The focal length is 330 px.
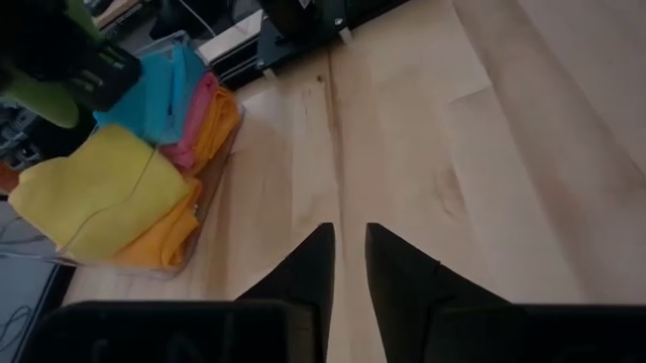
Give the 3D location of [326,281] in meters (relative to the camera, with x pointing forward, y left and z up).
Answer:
(0.072, 0.000, -0.021)

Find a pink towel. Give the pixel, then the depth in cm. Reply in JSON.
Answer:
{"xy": [197, 120], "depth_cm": 33.9}

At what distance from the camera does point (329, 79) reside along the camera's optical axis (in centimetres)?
35.9

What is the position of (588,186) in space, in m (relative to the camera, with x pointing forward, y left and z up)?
(0.188, -0.153, -0.001)

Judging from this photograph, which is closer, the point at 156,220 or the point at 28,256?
the point at 156,220

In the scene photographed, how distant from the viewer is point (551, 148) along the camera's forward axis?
0.21 metres

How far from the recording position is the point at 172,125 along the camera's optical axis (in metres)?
0.32

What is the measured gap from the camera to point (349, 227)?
0.831 ft

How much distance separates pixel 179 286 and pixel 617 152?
355 mm

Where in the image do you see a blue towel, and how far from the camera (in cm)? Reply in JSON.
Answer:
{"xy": [160, 91], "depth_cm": 31.3}

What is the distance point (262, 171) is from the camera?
0.34 meters

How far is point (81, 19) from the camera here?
264 millimetres

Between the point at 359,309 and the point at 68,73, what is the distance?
11.01 inches

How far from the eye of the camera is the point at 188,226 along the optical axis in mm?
328

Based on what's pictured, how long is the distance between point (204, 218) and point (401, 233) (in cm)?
21.4

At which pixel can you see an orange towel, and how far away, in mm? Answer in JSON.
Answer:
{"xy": [151, 237], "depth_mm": 306}

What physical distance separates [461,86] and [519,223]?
0.13m

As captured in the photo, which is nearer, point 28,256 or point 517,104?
point 517,104

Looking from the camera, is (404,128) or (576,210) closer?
(576,210)

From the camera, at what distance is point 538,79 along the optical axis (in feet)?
0.78
